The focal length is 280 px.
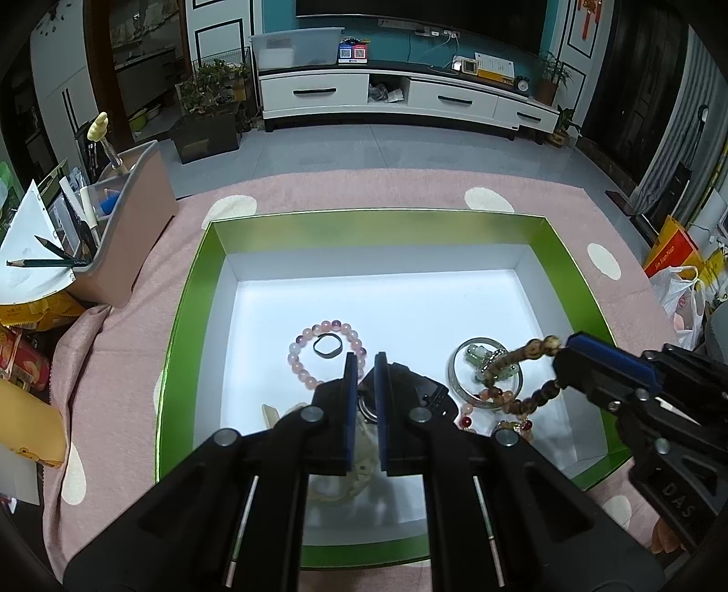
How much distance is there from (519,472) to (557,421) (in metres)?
0.18

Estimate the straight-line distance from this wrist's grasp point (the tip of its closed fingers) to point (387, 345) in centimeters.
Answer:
8.0

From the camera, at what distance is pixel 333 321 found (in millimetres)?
216

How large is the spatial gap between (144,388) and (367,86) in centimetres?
164.9

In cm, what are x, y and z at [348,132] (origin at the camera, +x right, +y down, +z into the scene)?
(-8.7, -89.5, 142.6)

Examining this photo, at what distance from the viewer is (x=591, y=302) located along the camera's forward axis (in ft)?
0.51

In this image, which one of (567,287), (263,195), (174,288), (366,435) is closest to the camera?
(366,435)

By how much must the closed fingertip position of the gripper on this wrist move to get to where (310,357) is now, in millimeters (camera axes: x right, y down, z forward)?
(-39, 16, 69)

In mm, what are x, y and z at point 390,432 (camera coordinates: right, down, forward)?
(8, 42, 74)

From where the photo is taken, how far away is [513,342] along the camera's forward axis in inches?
8.36

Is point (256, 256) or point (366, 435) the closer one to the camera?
point (366, 435)

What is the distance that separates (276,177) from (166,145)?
1.92 meters

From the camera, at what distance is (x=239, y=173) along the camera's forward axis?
1.16 metres

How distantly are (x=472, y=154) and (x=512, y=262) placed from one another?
1435 millimetres

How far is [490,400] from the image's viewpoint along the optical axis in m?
0.18

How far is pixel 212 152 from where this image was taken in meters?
1.26

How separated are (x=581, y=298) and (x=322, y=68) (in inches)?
62.55

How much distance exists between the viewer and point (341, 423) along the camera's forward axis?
0.257ft

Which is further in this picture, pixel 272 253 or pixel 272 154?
pixel 272 154

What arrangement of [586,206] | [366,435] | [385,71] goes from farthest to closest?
[385,71], [586,206], [366,435]

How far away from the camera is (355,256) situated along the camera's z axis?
223mm

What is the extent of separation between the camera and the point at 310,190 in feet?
1.03

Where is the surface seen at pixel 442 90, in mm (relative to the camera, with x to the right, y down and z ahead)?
(463, -1173, 1307)

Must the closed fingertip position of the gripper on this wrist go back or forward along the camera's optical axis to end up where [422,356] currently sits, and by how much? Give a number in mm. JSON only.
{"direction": "forward", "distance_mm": 73}

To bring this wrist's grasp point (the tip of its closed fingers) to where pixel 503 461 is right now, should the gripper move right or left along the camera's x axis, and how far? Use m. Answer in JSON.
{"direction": "right", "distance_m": 0.036}

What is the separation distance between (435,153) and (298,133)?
2.570ft

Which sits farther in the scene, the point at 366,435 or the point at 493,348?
the point at 493,348
